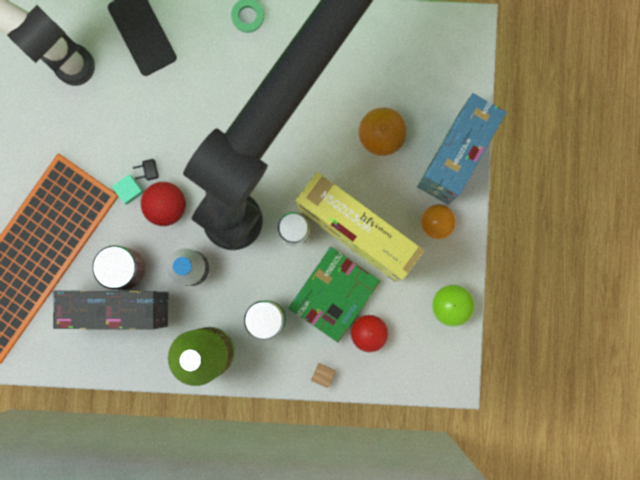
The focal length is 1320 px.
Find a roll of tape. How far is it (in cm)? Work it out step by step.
Location: (249, 26)
Edge pixels: (231, 16), (263, 16)
Apparent size = 263 - 231 = 32 px
True size ≈ 5.6 cm
Depth = focal length * true size / apparent size = 1320 * 5.6 / 32 = 231.0 cm
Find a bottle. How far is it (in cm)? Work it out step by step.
Location: (200, 355)
Edge pixels: (185, 332), (215, 377)
Apparent size = sqrt((215 - 185)^2 + (377 - 332)^2) = 54 px
True size ≈ 8.4 cm
Depth = focal length * true size / apparent size = 1320 * 8.4 / 54 = 205.3 cm
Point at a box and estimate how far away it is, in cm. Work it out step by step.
Location: (110, 310)
Edge pixels: (110, 291), (110, 328)
Apparent size = 328 - 291 = 37 px
True size ≈ 5.9 cm
Depth = focal length * true size / apparent size = 1320 * 5.9 / 37 = 210.5 cm
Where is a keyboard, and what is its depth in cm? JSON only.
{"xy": [46, 242], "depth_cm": 229.2}
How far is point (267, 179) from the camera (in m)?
2.310
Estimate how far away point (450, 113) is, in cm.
231.2
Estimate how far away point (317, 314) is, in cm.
227.3
